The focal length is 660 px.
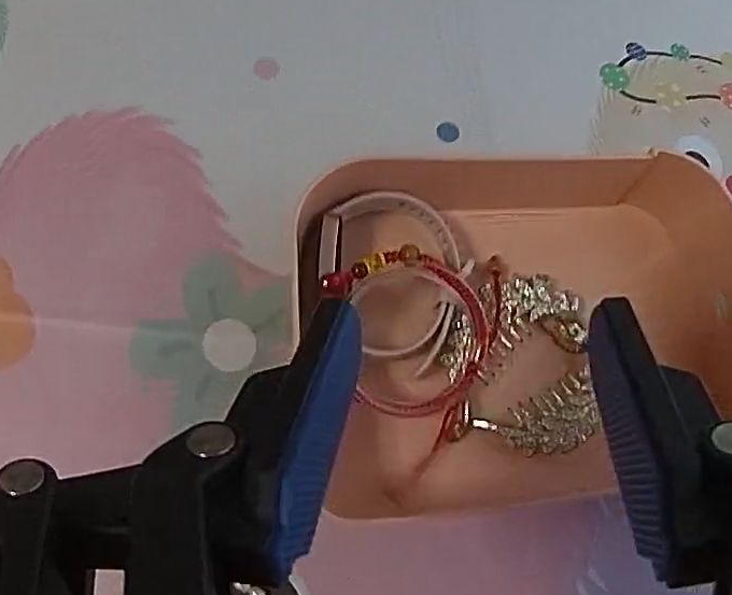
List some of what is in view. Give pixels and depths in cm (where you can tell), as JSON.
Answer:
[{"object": "white bangle", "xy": [403, 203]}, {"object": "peach jewelry box", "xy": [711, 274], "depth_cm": 25.5}, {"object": "cartoon-print table", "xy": [388, 16], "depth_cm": 31.0}, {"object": "rhinestone leaf hair comb", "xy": [549, 402], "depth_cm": 24.6}]

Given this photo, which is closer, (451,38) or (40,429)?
(40,429)

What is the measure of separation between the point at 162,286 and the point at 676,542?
8.95 inches

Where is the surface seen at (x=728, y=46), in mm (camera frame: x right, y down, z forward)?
(213, -141, 328)

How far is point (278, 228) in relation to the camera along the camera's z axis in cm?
27.3

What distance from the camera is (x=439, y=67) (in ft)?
1.00

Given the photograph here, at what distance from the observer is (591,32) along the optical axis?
319mm

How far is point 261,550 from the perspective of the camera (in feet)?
0.24

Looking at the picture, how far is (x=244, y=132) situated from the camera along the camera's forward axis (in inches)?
11.19

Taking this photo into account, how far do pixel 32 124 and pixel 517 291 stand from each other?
22.9 centimetres

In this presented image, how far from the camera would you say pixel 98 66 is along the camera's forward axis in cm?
28.7

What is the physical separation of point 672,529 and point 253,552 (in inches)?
1.93

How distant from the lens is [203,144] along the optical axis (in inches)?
11.07

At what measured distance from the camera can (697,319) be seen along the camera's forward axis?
26.5cm

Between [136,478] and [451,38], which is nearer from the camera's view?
[136,478]

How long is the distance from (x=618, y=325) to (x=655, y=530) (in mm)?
44

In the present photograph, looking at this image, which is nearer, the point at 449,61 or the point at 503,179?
the point at 503,179

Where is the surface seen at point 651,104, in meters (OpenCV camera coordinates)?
(0.147, -0.096, 0.309)
